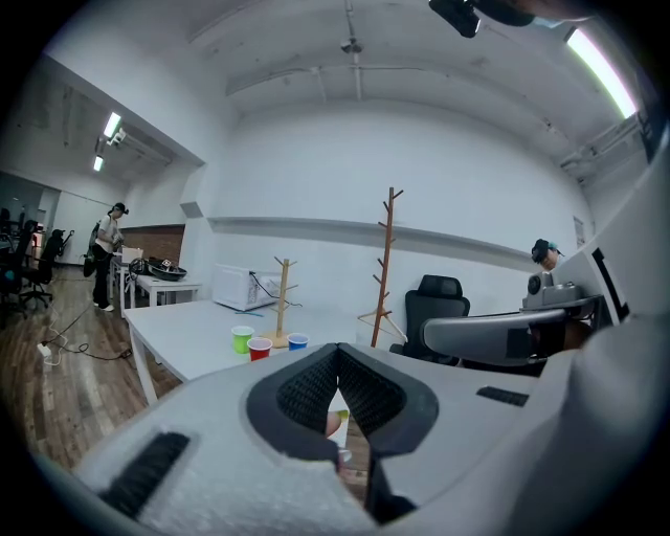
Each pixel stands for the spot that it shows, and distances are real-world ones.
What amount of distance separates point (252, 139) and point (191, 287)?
1.824m

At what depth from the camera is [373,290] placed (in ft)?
4.186

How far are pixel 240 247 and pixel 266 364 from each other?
70.49 inches

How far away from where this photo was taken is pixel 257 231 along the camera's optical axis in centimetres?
153.3

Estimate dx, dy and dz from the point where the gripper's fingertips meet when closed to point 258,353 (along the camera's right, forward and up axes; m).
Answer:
(-0.218, 0.271, -0.193)

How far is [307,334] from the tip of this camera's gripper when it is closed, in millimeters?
670

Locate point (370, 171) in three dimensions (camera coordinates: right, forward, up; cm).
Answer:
(31.0, 122.0, 80.3)

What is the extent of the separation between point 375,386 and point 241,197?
186.7cm

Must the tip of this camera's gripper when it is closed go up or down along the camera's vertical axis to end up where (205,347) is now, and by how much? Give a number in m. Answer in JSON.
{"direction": "down", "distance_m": 0.225}

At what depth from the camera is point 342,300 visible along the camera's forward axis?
1308 millimetres

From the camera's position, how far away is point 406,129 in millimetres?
1175

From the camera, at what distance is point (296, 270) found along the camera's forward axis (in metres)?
1.407

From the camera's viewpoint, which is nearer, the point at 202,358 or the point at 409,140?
the point at 202,358

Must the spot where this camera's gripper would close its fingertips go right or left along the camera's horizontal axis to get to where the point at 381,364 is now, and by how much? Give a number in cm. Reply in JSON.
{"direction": "right", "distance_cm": 1.8}

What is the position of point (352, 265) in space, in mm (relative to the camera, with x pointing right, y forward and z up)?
(155, 1324, -5)

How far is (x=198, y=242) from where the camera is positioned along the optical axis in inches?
58.01

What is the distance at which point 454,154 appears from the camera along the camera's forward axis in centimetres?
108.0

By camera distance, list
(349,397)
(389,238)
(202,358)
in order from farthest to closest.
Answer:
(389,238)
(202,358)
(349,397)

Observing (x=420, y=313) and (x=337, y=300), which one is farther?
(x=337, y=300)

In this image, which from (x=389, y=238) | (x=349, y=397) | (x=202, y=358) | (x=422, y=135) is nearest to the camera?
(x=349, y=397)

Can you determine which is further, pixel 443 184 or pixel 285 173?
pixel 285 173

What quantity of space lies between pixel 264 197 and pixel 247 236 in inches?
17.99

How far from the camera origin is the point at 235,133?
1582 mm

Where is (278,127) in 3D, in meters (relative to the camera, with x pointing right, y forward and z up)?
(-0.643, 1.450, 1.619)

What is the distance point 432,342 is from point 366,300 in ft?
3.990

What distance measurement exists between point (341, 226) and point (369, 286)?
568 mm

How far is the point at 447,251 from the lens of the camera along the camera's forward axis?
3.865 feet
